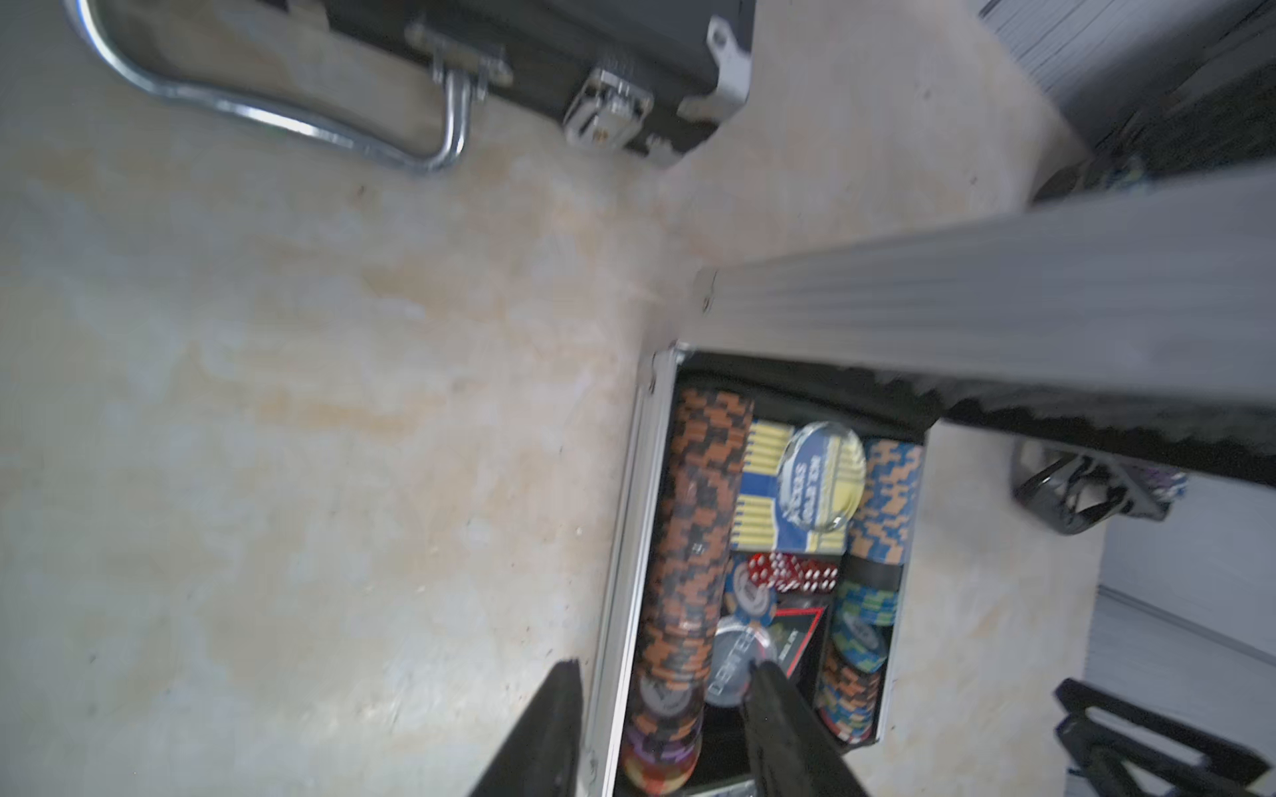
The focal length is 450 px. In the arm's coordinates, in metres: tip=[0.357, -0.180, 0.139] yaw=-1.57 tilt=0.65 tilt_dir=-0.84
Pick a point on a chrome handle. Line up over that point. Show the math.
Chrome handle: at (268, 111)
Where the gripper would land: (509, 512)
Offset right in the picture: about -0.078 m
Offset up in the picture: about 0.141 m
Picture right, in the arm's axes = (cos(yaw), sin(yaw)) = (cos(-1.57), sin(-1.57)) = (0.001, -1.000)
Picture up, in the arm's axes = (-sin(yaw), cos(yaw)) = (1.000, 0.001)
Move = offset right * picture right + offset up * picture up = -0.078 * (0.001, -1.000) + 0.141 * (1.000, 0.001) = (0.141, 0.078) m
Goal = tip + move = (0.357, -0.180) + (0.141, 0.078) = (0.498, -0.102) m
Distance to move = sqrt(0.141^2 + 0.078^2) = 0.161 m
Lined up before moving (within 0.02 m)? 0.161 >= 0.02, so no
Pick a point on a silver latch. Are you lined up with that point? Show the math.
Silver latch: at (609, 109)
Where the gripper would land: (509, 512)
Offset right in the picture: about 0.031 m
Offset up in the picture: about 0.154 m
Picture right, in the arm's axes = (cos(yaw), sin(yaw)) = (cos(-1.57), sin(-1.57)) = (0.001, -1.000)
Picture up, in the arm's axes = (-sin(yaw), cos(yaw)) = (1.000, 0.001)
Move = offset right * picture right + offset up * picture up = 0.031 * (0.001, -1.000) + 0.154 * (1.000, 0.001) = (0.154, -0.031) m
Goal = tip + move = (0.357, -0.180) + (0.154, -0.031) = (0.511, -0.211) m
Distance to move = sqrt(0.154^2 + (-0.031)^2) = 0.157 m
Lined up (within 0.02 m)? 0.157 >= 0.02, so no
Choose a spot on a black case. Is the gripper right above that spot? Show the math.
Black case: at (591, 59)
Where the gripper would land: (509, 512)
Offset right in the picture: about 0.021 m
Offset up in the picture: about 0.163 m
Picture right, in the arm's axes = (cos(yaw), sin(yaw)) = (cos(-1.57), sin(-1.57)) = (0.001, -1.000)
Picture up, in the arm's axes = (-sin(yaw), cos(yaw)) = (1.000, 0.001)
Move = offset right * picture right + offset up * picture up = 0.021 * (0.001, -1.000) + 0.163 * (1.000, 0.001) = (0.163, -0.021) m
Goal = tip + move = (0.357, -0.180) + (0.163, -0.021) = (0.520, -0.201) m
Distance to move = sqrt(0.163^2 + (-0.021)^2) = 0.164 m
Lined up (within 0.02 m)? 0.164 >= 0.02, so no
